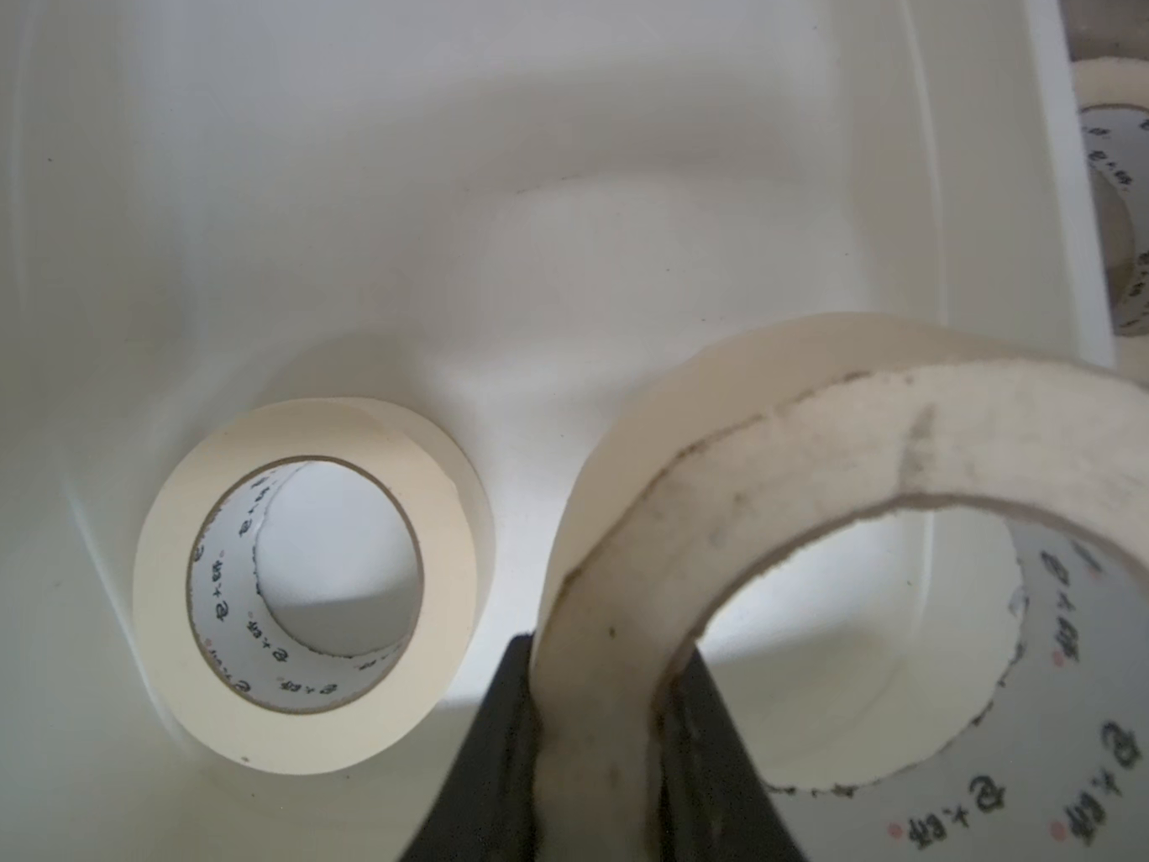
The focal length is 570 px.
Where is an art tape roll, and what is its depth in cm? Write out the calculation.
Location: (295, 709)
Edge pixels: (136, 565), (477, 603)
Span in the image = √((477 - 136)² + (603 - 565)²) = 343 px
True span ≈ 11.6 cm
Depth = focal length · true span / span in the image = 570 · 11.6 / 343 = 19.3 cm
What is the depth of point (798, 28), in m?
0.24
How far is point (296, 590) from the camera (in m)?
0.23
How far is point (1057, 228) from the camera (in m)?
0.15
